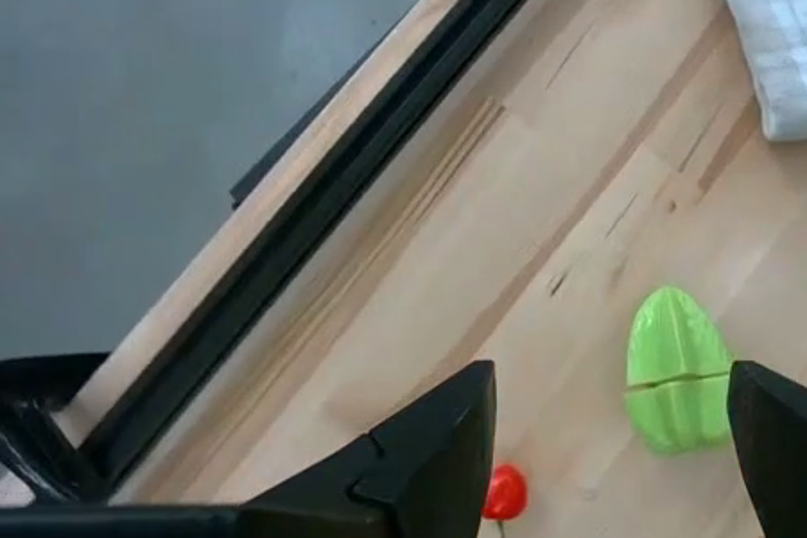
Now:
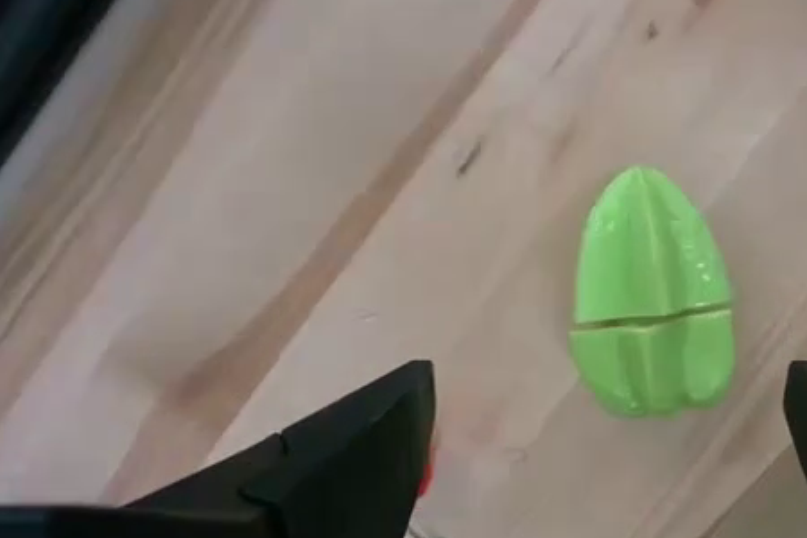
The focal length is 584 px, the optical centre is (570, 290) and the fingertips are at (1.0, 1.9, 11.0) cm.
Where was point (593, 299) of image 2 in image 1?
[637, 370]
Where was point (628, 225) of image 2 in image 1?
[659, 321]
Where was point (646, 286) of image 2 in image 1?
[671, 359]
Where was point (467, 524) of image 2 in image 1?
out of view
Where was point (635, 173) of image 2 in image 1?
[664, 290]
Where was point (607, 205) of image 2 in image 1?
[645, 310]
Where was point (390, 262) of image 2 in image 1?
[504, 350]
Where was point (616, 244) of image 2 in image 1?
[651, 334]
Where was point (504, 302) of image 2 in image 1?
[579, 377]
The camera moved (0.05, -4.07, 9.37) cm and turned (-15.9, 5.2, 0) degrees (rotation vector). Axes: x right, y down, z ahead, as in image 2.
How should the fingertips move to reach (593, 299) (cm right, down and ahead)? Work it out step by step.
Match in image 1: (637, 370)
Lens distortion: small
Without the rotation = (637, 370) rotated by (15.9, -5.2, 0) degrees = (583, 207)
Disparity in y = 207 − 299 = -92 px
Pixels from centre = 207 − 290 = -83 px
Depth = (focal length × move down − pixels from centre × move ahead) / disparity = (584 × (-4.07) − (-83) × 9.37) / (-92) = (-2376.88 − (-777.71)) / (-92) = -1599.17 / (-92) = 17.4 cm
Right of the camera = (x − centre x) × depth / focal length = (593 − 570) × 17.4 / 584 = 0.7 cm
Down from the camera = (y − centre y) × depth / focal length = (299 − 290) × 17.4 / 584 = 0.3 cm
Offset = (right, down, depth) − fingertips = (0.7, 0.3, 17.4) − (1.0, 1.9, 11.0) = (-0.3, -1.6, 6.4) cm
Would the fingertips close on that exact spot? no
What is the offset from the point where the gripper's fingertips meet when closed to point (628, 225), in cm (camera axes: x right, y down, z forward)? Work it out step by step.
Match in image 1: (659, 321)
Lens distortion: small
Without the rotation = (659, 321) rotated by (15.9, -5.2, 0) degrees = (607, 157)
Disparity in y = 157 − 225 = -68 px
Pixels from centre = 157 − 290 = -133 px
Depth = (focal length × move down − pixels from centre × move ahead) / disparity = (584 × (-4.07) − (-133) × 9.37) / (-68) = (-2376.88 − (-1246.21)) / (-68) = -1130.67 / (-68) = 16.6 cm
Right of the camera = (x − centre x) × depth / focal length = (628 − 570) × 16.6 / 584 = 1.6 cm
Down from the camera = (y − centre y) × depth / focal length = (225 − 290) × 16.6 / 584 = -1.8 cm
Offset = (right, down, depth) − fingertips = (1.6, -1.8, 16.6) − (1.0, 1.9, 11.0) = (0.6, -3.7, 5.6) cm
Would the fingertips close on that exact spot? no
